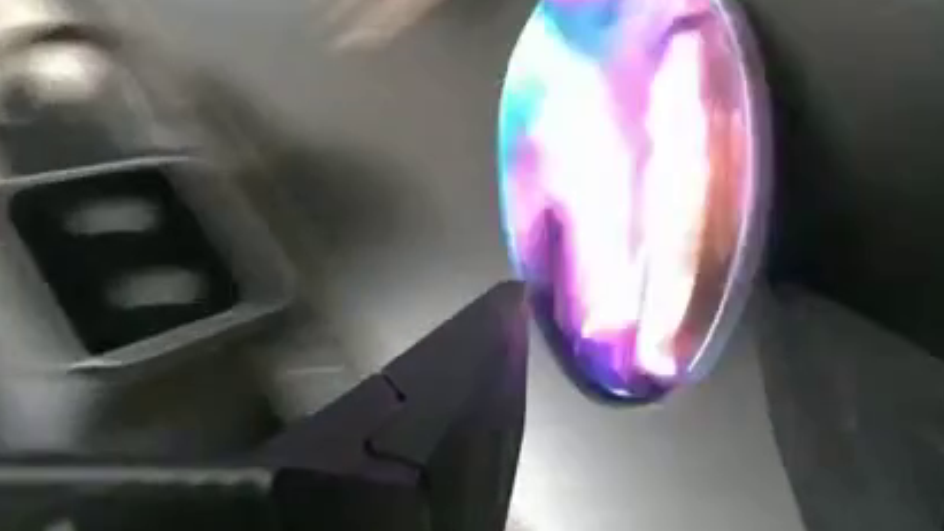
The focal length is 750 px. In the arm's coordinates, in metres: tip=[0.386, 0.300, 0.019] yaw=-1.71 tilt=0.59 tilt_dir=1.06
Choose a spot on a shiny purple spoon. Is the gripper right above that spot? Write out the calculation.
Shiny purple spoon: pixel (637, 205)
Going straight down, the gripper lands at: (645, 307)
Gap right in the image: about 0.002 m
Gap up in the image: about 0.016 m
Image right, in the arm's axes = (cos(yaw), sin(yaw)) = (cos(-1.71), sin(-1.71)) = (-0.139, -0.990)
Image up, in the arm's axes = (-sin(yaw), cos(yaw)) = (0.990, -0.139)
Move = gap right * image right + gap up * image up = 0.002 * (-0.139, -0.990) + 0.016 * (0.990, -0.139) = (0.016, -0.004) m
Target = tip + move = (0.386, 0.300) + (0.016, -0.004) = (0.402, 0.296) m
Length of the move = sqrt(0.016^2 + (-0.004)^2) = 0.016 m
Lined up (within 0.02 m)? 0.016 < 0.02, so yes
